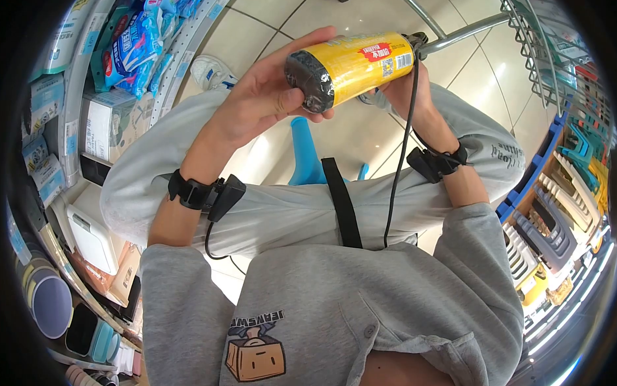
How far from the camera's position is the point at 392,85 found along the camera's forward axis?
24.2 centimetres

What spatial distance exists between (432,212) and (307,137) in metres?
0.41

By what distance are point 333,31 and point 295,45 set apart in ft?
0.12

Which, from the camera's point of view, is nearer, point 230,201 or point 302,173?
point 230,201

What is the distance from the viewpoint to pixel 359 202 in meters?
0.36

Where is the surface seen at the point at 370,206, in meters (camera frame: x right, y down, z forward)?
(0.112, 0.023, 0.352)

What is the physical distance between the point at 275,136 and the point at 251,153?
0.359 feet

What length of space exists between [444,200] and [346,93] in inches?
11.86

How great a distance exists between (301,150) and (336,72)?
43.3 centimetres

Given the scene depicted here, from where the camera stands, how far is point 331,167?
0.44m

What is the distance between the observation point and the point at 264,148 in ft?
2.31

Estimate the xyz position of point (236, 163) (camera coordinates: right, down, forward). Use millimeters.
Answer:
(-268, -110, 717)

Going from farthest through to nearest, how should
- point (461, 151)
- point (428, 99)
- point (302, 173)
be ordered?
point (302, 173) → point (461, 151) → point (428, 99)

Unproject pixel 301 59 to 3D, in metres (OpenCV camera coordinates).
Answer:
(-0.006, -0.103, 0.132)

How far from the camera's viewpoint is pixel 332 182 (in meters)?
0.39

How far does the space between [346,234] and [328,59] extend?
284 millimetres

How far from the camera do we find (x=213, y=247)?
1.017ft

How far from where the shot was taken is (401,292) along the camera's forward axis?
0.633 feet

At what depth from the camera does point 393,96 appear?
246mm

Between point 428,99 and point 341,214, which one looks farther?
point 341,214

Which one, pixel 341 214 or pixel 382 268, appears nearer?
pixel 382 268

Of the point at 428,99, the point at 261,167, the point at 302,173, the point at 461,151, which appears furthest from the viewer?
the point at 261,167

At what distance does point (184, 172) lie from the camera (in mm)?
204
